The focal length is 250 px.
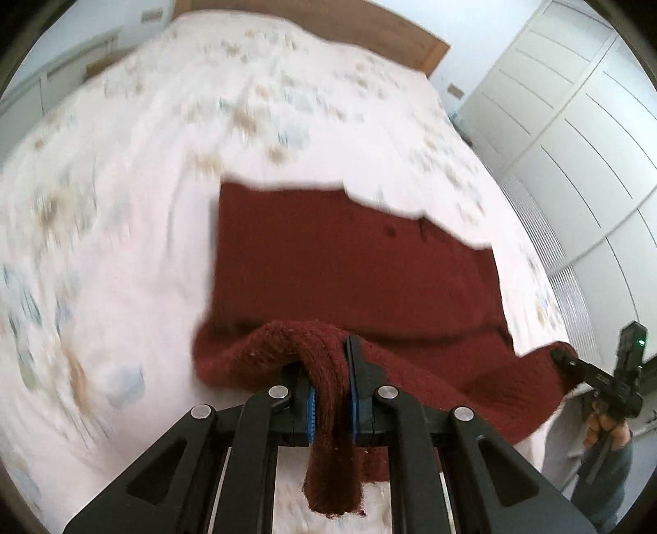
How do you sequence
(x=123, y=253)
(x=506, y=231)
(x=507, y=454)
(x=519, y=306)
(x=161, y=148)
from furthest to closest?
(x=506, y=231)
(x=519, y=306)
(x=161, y=148)
(x=123, y=253)
(x=507, y=454)

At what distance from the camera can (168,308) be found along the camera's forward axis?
0.725 feet

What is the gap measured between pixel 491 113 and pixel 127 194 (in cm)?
223.4

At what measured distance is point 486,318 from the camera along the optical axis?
37.5 cm

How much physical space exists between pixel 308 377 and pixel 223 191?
29.3cm

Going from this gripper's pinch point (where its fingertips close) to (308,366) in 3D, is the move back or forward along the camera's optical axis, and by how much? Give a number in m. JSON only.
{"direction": "back", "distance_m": 0.045}

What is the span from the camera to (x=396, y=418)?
0.063 metres

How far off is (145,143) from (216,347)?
0.372 metres

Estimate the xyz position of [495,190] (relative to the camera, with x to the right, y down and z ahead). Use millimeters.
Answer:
(667, -348, 820)

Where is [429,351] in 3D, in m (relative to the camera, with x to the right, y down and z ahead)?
(0.127, 0.096, 0.300)

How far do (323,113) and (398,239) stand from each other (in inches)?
16.68

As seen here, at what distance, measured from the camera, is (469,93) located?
1508 mm

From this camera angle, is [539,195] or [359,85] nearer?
[359,85]

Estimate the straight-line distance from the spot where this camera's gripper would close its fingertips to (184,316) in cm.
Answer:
17.6

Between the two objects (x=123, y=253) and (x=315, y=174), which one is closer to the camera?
(x=123, y=253)

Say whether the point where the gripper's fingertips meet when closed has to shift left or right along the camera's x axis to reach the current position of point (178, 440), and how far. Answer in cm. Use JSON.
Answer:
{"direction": "left", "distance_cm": 4.2}

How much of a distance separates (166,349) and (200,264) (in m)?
0.103

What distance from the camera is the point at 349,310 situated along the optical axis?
0.283 meters

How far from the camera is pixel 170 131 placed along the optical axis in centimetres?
33.5

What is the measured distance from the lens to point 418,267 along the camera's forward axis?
0.366m

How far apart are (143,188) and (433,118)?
126.4 centimetres

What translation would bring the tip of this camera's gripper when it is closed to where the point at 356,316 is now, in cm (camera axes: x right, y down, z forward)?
(2.9, 1.1, 15.1)

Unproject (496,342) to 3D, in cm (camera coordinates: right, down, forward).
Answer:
(28.8, 11.4, 35.9)

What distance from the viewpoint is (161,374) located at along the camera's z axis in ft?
0.618

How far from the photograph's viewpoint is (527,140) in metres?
1.136

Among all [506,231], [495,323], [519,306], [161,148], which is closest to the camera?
[161,148]
